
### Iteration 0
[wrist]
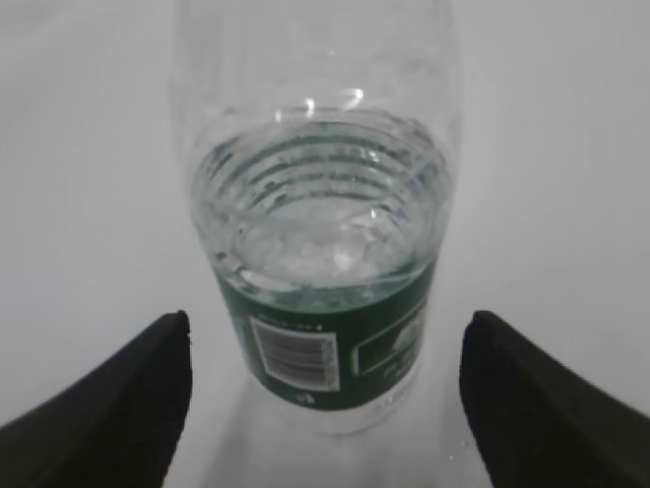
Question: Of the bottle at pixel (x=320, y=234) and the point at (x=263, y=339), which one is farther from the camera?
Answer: the bottle at pixel (x=320, y=234)


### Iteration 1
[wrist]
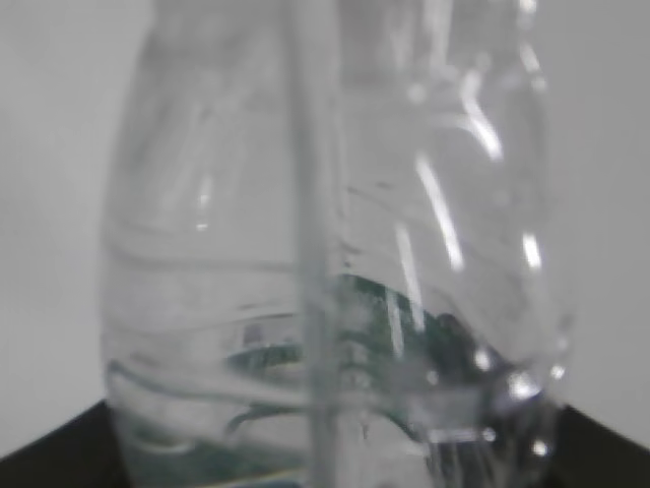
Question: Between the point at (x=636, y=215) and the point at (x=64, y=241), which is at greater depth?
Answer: the point at (x=64, y=241)

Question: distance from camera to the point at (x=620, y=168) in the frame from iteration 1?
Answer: 12.6 inches


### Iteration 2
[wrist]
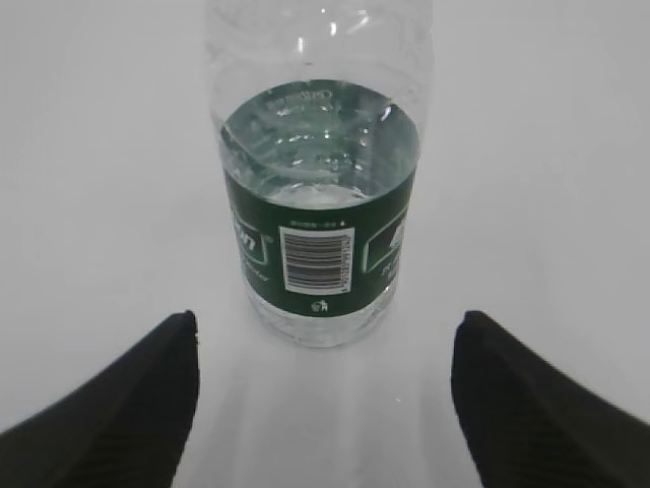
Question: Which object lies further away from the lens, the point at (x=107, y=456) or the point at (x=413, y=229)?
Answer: the point at (x=413, y=229)

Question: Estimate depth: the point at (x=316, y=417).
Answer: 6.8 inches


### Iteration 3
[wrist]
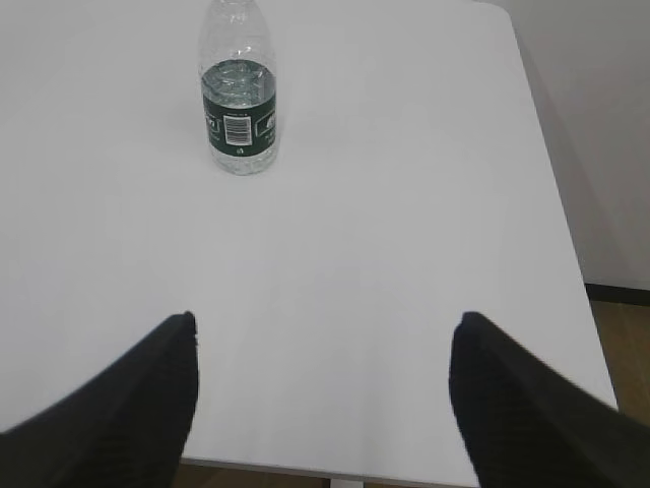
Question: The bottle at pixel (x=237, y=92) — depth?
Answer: 14.8 inches

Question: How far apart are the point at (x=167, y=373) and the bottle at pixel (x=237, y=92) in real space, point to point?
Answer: 12.2 inches

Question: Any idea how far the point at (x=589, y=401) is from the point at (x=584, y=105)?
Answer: 31.4 inches

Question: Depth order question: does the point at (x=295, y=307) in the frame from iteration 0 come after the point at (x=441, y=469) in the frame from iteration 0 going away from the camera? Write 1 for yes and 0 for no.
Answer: 0

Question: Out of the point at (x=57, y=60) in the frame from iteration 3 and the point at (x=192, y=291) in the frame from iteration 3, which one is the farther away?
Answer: the point at (x=57, y=60) in the frame from iteration 3

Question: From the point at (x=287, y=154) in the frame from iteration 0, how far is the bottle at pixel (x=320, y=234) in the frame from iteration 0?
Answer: 2.3 inches

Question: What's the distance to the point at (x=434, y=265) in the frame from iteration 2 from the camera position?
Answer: 8.6 inches

